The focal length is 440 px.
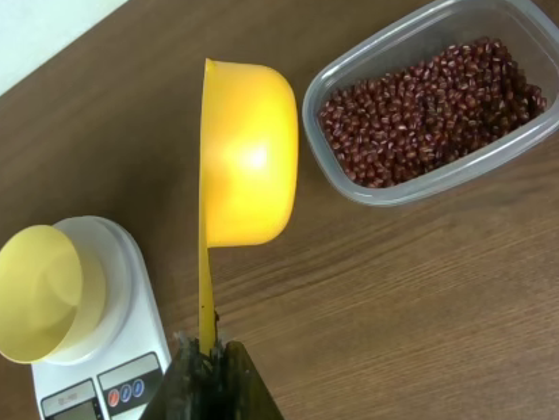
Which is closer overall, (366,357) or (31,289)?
(366,357)

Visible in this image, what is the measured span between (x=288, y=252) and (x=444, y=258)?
12.0 cm

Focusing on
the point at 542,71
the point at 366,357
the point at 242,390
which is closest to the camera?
the point at 242,390

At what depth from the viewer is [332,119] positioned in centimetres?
33.0

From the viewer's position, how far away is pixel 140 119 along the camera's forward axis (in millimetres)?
477

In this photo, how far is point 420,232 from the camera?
356 millimetres

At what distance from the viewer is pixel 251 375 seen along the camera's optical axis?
0.07m

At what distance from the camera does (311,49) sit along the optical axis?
16.87 inches

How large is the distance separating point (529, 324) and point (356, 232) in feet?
0.43

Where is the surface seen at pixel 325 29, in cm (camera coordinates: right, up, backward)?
(4.3, 17.4, -42.9)

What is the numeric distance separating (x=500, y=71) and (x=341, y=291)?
0.20 m

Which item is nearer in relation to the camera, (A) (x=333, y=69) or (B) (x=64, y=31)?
(A) (x=333, y=69)

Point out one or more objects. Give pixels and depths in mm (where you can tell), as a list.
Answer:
- clear container (548, 114)
- scale (129, 338): 387 mm
- yellow scoop (252, 155): 112 mm
- bowl (42, 293): 406 mm

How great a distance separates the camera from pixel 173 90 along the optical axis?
0.47 metres

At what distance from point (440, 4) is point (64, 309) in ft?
1.32

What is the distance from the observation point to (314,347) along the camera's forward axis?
35.9 cm

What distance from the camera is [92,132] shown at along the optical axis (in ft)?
1.63

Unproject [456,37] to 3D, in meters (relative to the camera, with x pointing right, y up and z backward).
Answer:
(0.129, 0.127, -0.340)
